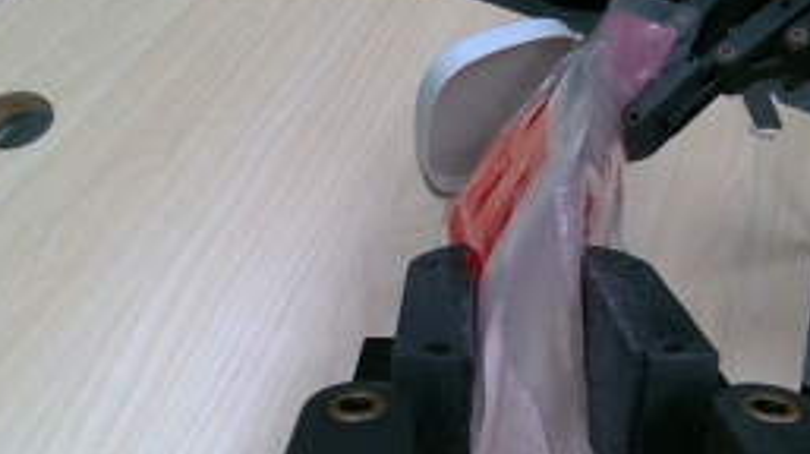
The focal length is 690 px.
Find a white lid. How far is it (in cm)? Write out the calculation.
Position in the image: (486, 77)
Edges: (420, 160), (531, 19)
Apparent size = sqrt((531 - 420)**2 + (160 - 19)**2) = 179 px
True size ~ 6.9 cm
Depth = focal length * true size / apparent size = 690 * 6.9 / 179 = 26.6 cm
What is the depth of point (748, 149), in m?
0.489
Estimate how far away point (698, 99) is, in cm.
25.2
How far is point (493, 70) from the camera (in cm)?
26.2
